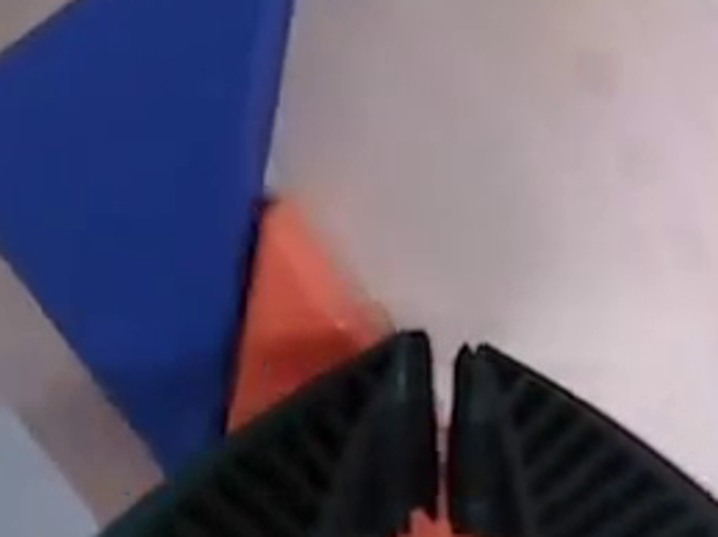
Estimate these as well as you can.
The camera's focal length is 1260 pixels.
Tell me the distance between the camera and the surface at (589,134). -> 13.4 cm
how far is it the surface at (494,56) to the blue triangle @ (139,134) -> 3.9 cm
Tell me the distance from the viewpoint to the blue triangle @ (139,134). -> 13.8 cm
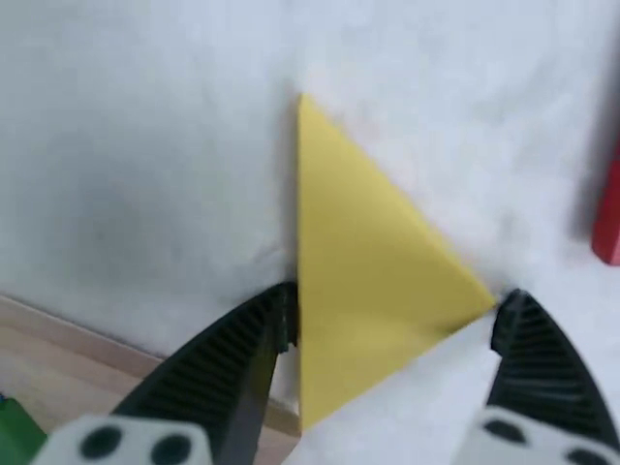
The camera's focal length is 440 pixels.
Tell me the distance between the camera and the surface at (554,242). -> 10.8 cm
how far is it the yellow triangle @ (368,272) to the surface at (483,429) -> 4.6 cm
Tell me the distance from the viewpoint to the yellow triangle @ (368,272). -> 11.1 cm
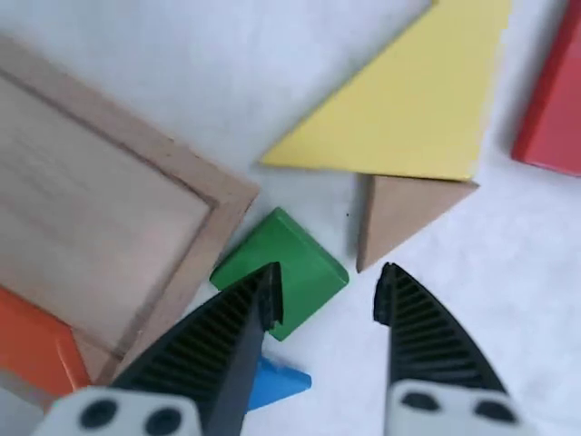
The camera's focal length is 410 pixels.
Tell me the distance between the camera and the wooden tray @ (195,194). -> 14.6 cm
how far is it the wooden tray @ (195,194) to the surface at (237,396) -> 7.3 cm
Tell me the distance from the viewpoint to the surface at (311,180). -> 14.5 cm
